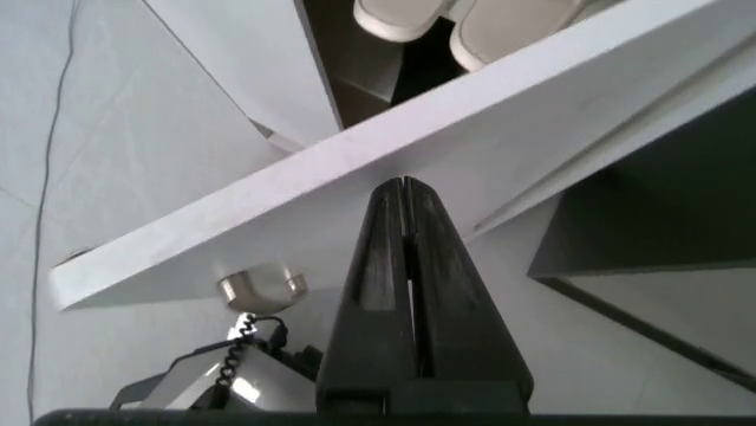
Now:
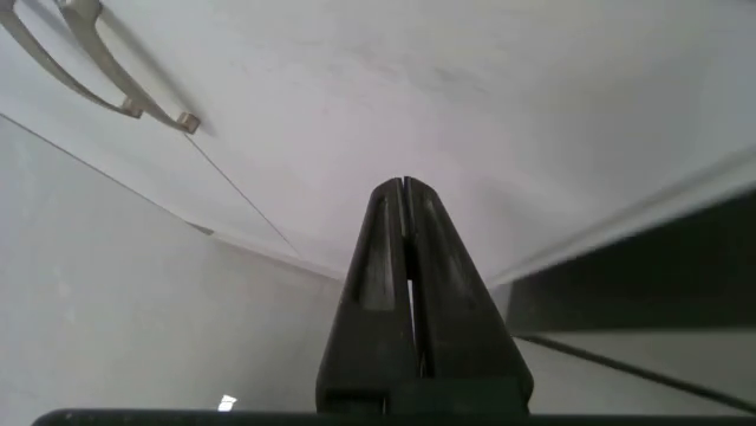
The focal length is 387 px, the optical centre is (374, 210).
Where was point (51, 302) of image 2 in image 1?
[124, 170]
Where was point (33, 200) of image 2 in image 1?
[114, 75]
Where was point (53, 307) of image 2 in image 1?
[125, 174]
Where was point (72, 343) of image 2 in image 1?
[138, 209]
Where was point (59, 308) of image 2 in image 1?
[130, 176]
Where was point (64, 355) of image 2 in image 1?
[131, 218]
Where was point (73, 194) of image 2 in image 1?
[149, 76]
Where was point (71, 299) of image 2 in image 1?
[140, 171]
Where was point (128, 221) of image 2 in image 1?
[195, 109]
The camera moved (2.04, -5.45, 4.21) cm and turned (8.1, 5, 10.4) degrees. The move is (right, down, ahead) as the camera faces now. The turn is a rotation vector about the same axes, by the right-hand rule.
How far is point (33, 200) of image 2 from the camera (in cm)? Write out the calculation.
In image 1: (114, 75)
Lens distortion: small
With the camera's turn undone = (114, 75) rotated by (-8.1, -5, -10.4) degrees = (55, 180)
Disparity in x = 55 − 33 = 22 px
Pixels from centre = 55 − 374 = -319 px
Depth = (focal length × move right − pixels from centre × move ahead) / disparity = (387 × 2.04 − (-319) × 4.21) / 22 = (789.48 − (-1342.99)) / 22 = 2132.47 / 22 = 96.9 cm
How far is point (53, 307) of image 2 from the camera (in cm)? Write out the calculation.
In image 1: (125, 174)
Lens distortion: small
With the camera's turn undone = (125, 174) rotated by (-8.1, -5, -10.4) degrees = (75, 280)
Disparity in y = 280 − 307 = -27 px
Pixels from centre = 280 − 210 = 70 px
Depth = (focal length × move down − pixels from centre × move ahead) / disparity = (387 × (-5.45) − 70 × 4.21) / (-27) = (-2109.15 − 294.7) / (-27) = -2403.85 / (-27) = 89.0 cm
